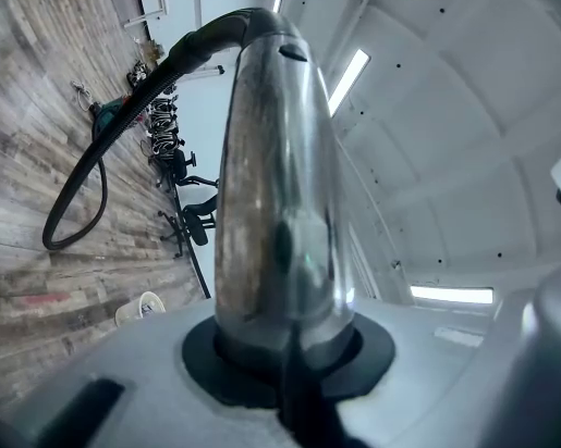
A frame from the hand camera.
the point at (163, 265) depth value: 1555 millimeters.
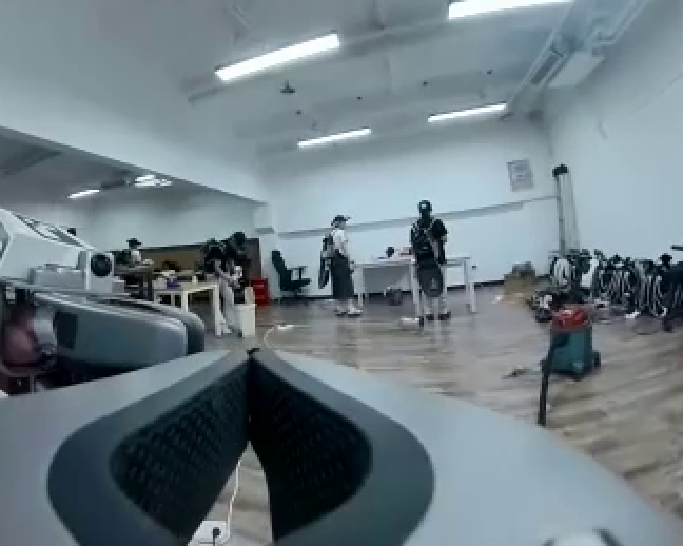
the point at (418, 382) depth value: 2397 millimeters.
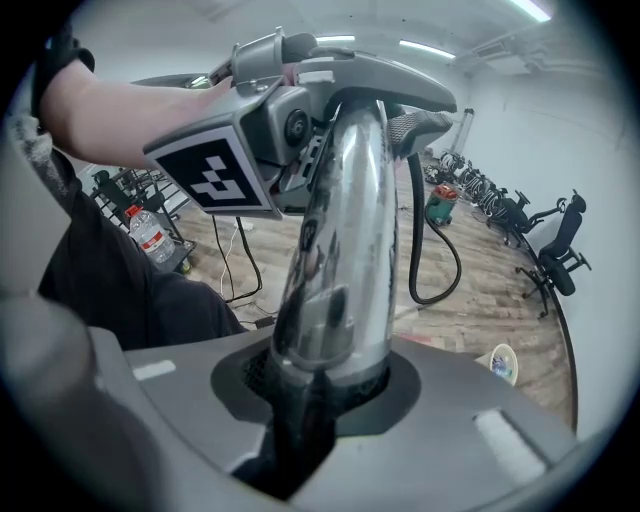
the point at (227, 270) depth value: 1078 millimeters.
